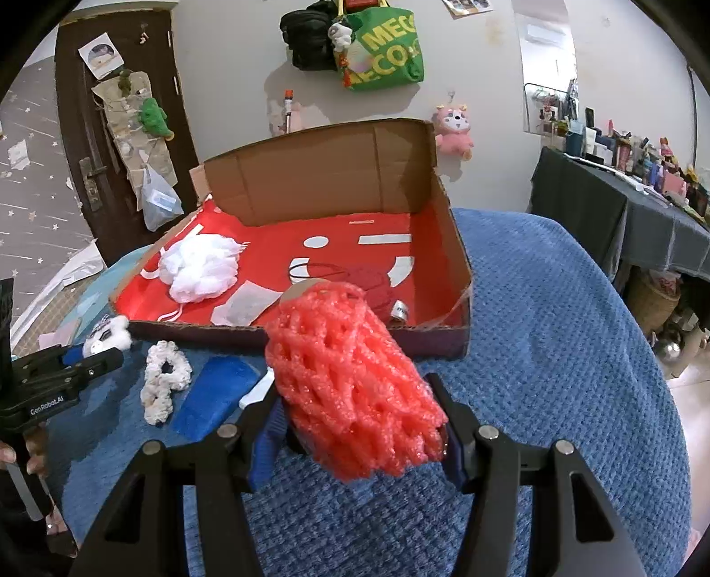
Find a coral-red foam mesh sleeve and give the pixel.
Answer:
(351,383)

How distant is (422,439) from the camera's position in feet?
0.23

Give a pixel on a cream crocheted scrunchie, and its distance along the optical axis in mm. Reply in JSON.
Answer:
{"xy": [163, 383], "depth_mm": 172}

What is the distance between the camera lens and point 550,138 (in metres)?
0.87

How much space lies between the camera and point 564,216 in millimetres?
789

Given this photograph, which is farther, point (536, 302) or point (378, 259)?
point (378, 259)

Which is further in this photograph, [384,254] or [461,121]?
[461,121]

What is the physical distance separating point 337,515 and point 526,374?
0.506 ft

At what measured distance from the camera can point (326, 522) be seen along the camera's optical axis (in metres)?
0.11

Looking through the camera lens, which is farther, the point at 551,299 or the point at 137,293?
the point at 137,293

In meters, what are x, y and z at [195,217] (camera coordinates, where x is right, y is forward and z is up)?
(-0.246, 0.365, 0.114)

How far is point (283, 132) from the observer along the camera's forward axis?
108.4 cm

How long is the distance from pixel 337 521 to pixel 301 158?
1.317ft

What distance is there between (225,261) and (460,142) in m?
1.07

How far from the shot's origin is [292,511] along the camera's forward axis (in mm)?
113

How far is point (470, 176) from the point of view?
1.12 m

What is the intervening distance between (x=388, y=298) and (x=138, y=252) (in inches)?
26.52

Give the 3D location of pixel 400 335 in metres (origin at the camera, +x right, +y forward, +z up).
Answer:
(0.027, 0.162, -0.028)

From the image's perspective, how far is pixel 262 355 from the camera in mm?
207
